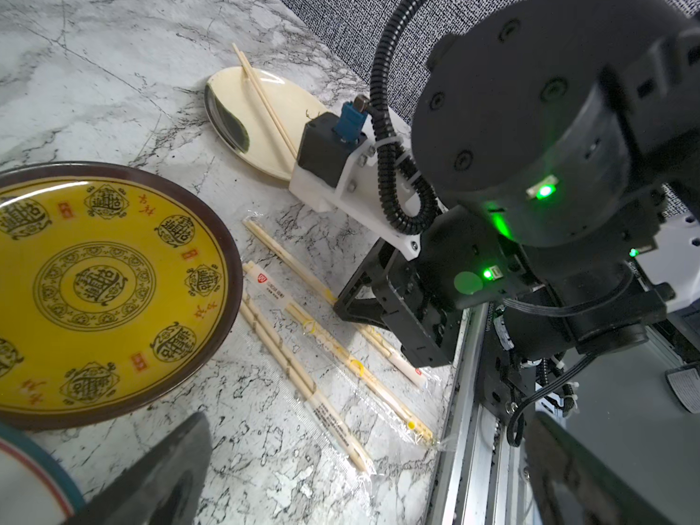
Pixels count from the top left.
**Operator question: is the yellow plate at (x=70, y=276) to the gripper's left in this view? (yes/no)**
Yes.

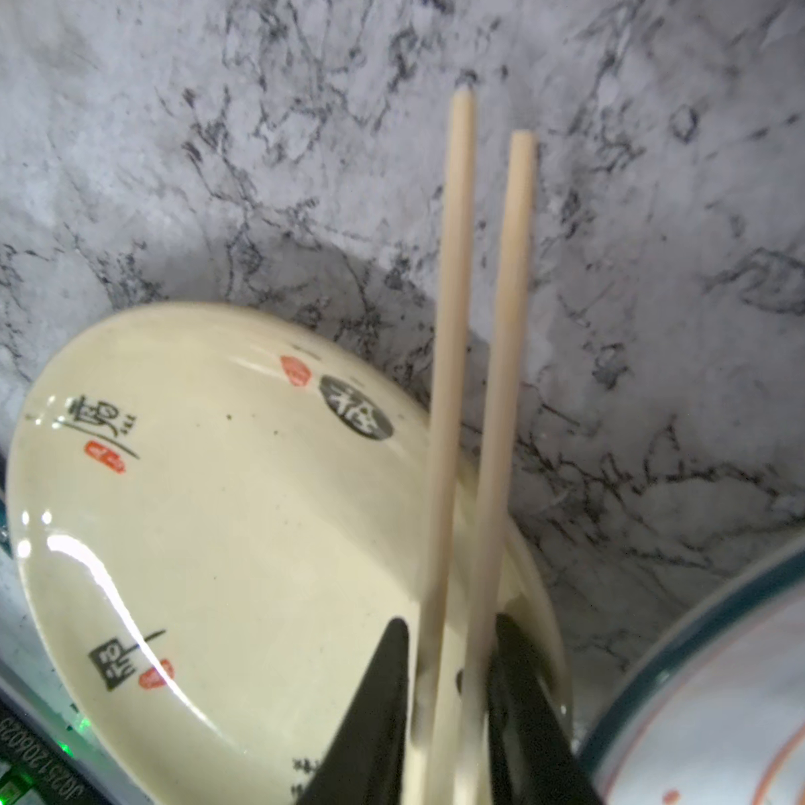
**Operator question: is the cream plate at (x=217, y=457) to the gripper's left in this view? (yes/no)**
Yes.

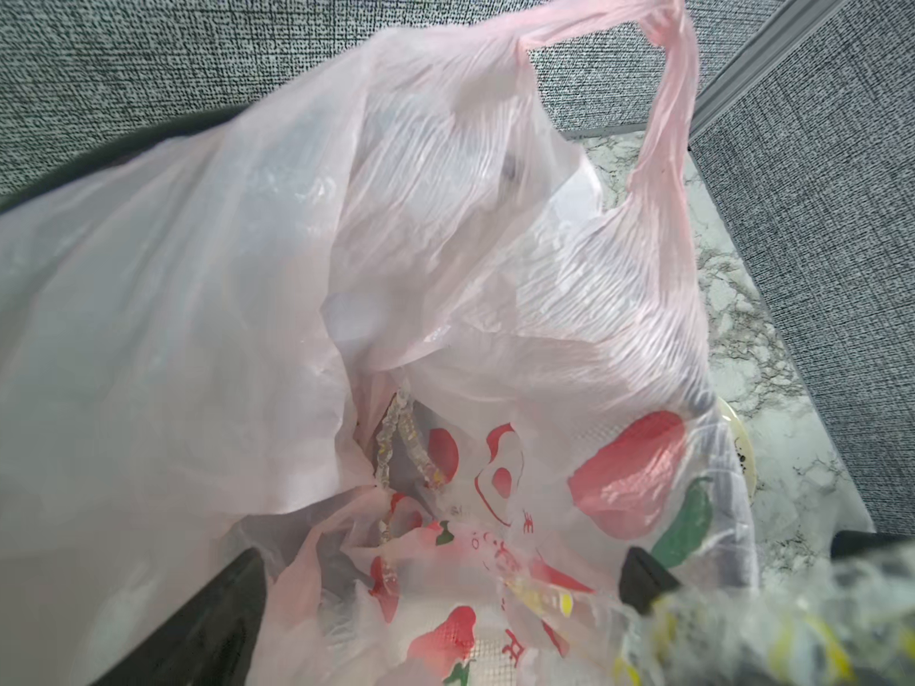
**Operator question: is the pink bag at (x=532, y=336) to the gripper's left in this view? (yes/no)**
No.

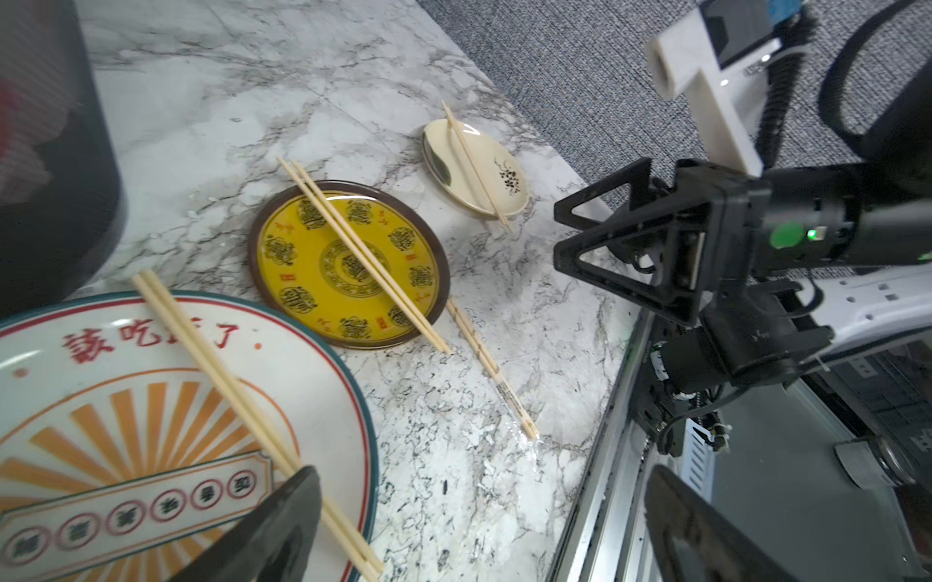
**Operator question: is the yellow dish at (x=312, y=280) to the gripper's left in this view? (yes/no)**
Yes.

